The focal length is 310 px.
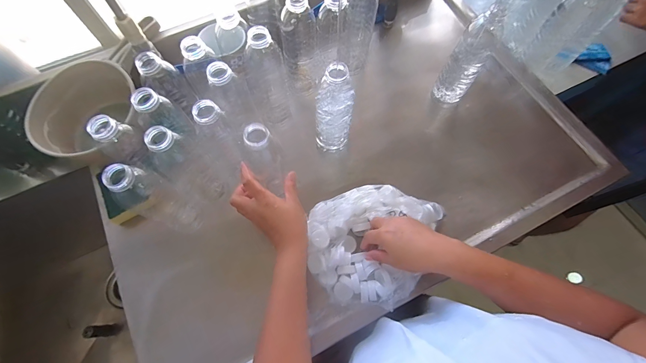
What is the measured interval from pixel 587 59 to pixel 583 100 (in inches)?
22.97

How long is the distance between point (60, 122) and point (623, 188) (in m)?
1.32

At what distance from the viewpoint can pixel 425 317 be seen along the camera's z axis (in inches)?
17.13

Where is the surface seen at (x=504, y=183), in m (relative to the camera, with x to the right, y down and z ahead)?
(0.344, 0.004, 0.581)

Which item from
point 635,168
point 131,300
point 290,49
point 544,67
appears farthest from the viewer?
point 635,168

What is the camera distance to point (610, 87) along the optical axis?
1047 mm

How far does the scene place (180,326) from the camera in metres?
0.51

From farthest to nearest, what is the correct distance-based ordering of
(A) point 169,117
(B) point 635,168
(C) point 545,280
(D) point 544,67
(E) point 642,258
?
(E) point 642,258
(B) point 635,168
(D) point 544,67
(A) point 169,117
(C) point 545,280

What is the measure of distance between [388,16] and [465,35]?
24.8 cm

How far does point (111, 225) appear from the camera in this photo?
0.52m

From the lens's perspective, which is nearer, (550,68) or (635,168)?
(550,68)

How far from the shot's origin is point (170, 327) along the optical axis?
1.642 ft

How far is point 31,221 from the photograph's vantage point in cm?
72.4

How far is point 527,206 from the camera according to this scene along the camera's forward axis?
0.54 metres

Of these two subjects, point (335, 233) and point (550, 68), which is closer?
point (335, 233)

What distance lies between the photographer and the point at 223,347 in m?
0.54

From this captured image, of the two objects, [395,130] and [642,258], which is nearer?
[395,130]

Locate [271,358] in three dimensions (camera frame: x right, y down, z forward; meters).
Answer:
(-0.059, 0.202, 0.349)

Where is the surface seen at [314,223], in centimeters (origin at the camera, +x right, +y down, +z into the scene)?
(-1.5, 6.9, 50.9)

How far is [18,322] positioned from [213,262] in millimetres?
577

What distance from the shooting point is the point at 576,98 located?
1.18m

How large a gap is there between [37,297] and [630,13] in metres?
1.45

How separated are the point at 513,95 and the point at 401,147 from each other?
278 millimetres
